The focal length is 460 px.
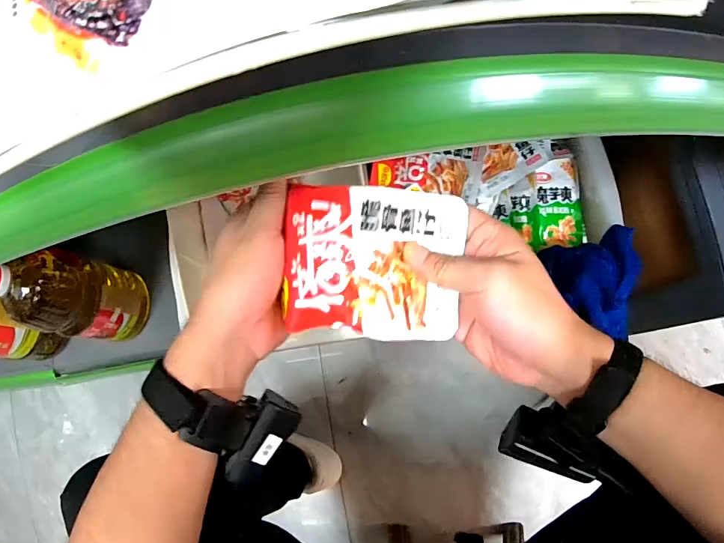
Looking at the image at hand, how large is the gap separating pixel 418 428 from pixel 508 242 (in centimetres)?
53.0

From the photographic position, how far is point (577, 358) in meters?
0.23

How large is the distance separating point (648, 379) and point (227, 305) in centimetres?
25.4

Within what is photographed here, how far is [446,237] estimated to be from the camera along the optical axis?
11.24 inches

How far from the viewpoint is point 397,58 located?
0.555 ft

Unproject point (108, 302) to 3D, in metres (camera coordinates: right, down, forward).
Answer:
(-0.341, 0.035, 0.552)

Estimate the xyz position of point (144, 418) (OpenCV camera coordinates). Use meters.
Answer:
(-0.133, 0.087, 0.248)

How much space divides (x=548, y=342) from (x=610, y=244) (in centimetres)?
26.1

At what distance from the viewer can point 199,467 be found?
260 mm

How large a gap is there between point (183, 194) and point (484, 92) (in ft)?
0.46

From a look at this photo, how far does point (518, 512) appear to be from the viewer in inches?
26.11

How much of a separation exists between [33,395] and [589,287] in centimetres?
106.7

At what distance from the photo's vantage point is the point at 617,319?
1.381ft

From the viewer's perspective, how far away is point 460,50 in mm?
168

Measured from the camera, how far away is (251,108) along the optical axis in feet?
0.58

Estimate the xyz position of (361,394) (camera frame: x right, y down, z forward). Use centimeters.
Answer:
(-0.1, 20.5, 75.0)

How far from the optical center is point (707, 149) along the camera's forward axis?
0.34 metres
